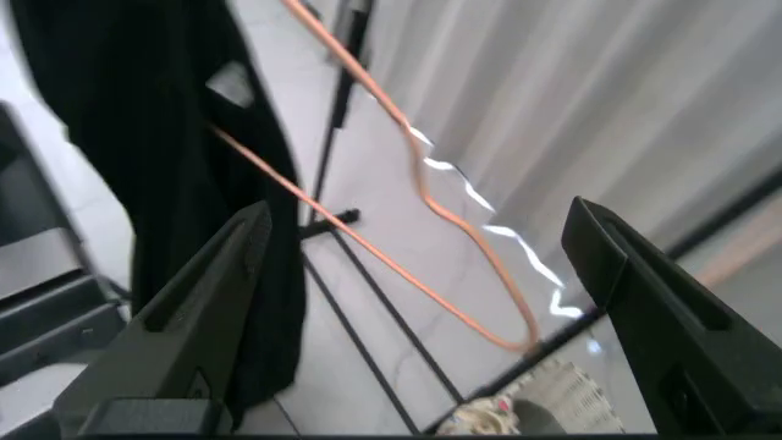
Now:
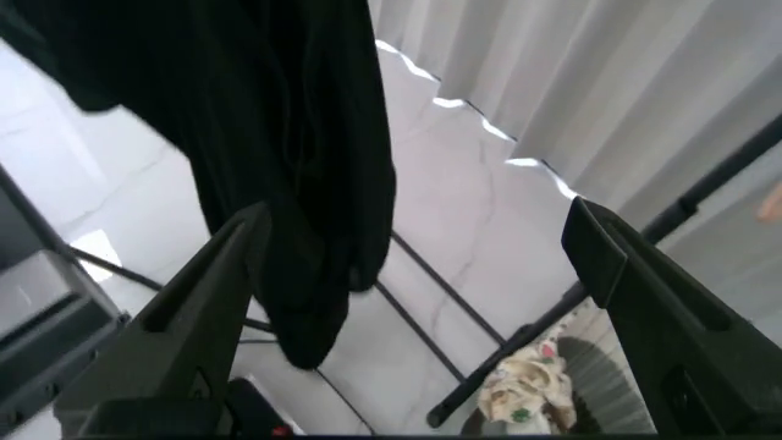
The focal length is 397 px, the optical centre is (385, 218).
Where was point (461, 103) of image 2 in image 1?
[449, 166]
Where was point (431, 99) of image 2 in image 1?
[423, 159]
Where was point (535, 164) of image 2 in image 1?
[510, 233]
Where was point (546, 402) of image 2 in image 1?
out of view
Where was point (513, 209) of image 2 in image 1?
[485, 272]
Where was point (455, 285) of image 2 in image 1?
[421, 336]
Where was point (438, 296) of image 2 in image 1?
[403, 345]
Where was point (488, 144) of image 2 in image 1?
[469, 208]
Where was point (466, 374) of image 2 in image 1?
[420, 427]
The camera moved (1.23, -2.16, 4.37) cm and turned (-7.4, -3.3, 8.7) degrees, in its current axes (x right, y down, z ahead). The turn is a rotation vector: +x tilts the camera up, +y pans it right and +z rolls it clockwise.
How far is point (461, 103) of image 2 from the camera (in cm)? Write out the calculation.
Match in image 1: (449, 166)
Lens distortion: small
Without the rotation = (449, 166) rotated by (7.4, 3.3, -8.7) degrees = (462, 101)
Parallax in y = 101 - 103 = -2 px, too small to triangulate
Depth: about 168.7 cm
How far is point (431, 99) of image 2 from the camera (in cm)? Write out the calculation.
Match in image 1: (423, 159)
Lens distortion: small
Without the rotation = (423, 159) rotated by (7.4, 3.3, -8.7) degrees = (434, 98)
Parallax in x = 434 - 431 = 3 px, too small to triangulate
Depth: about 168.6 cm
